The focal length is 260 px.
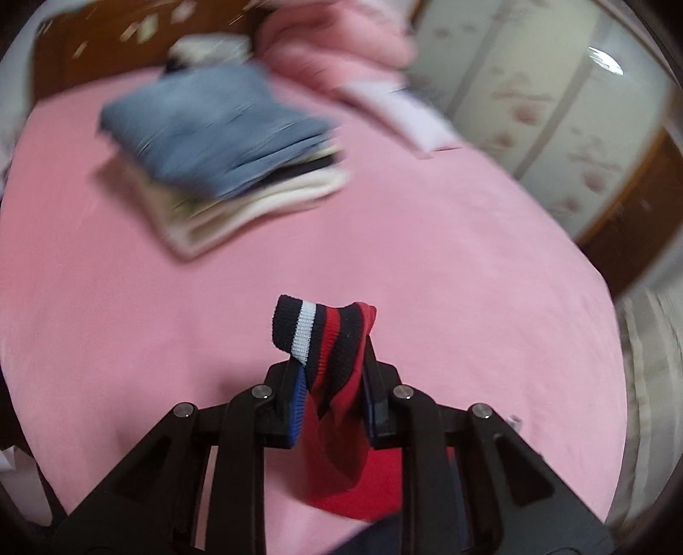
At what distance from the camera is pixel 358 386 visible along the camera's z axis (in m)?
0.09

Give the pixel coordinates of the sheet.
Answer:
(427,256)

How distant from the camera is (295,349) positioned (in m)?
0.10

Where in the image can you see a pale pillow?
(397, 115)
